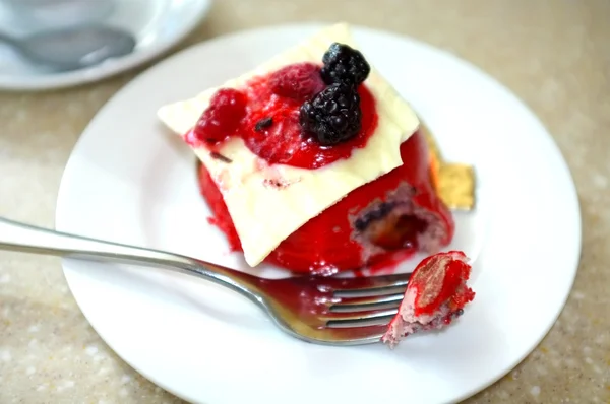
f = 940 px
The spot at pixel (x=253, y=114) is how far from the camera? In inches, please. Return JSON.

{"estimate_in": 11.6}

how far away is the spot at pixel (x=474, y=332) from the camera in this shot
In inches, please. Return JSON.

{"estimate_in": 10.2}

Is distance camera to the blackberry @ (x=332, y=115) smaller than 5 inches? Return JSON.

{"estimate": false}

